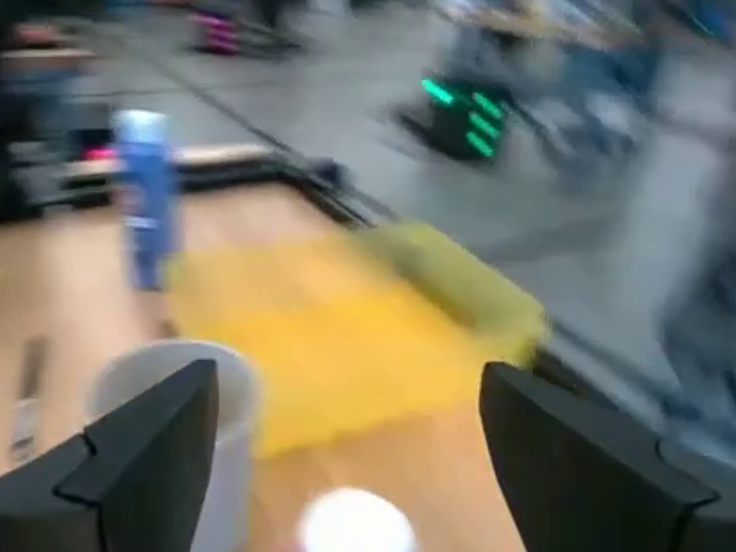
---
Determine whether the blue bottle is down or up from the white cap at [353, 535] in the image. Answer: up
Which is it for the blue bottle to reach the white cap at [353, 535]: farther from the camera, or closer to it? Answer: closer
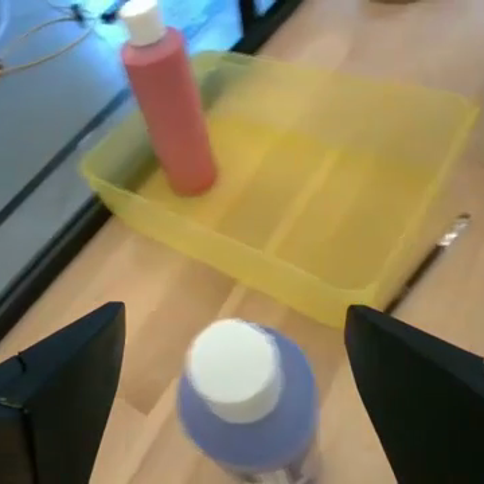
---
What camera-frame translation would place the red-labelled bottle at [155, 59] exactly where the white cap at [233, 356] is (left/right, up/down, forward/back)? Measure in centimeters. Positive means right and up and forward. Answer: (3.8, -16.2, -16.9)
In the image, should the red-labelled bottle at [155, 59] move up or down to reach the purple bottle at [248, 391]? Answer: down
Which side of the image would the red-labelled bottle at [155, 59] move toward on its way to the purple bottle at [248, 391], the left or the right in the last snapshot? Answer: right
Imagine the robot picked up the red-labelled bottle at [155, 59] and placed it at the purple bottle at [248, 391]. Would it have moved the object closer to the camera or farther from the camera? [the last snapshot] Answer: closer
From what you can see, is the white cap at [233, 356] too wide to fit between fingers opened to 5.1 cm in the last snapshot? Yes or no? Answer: no
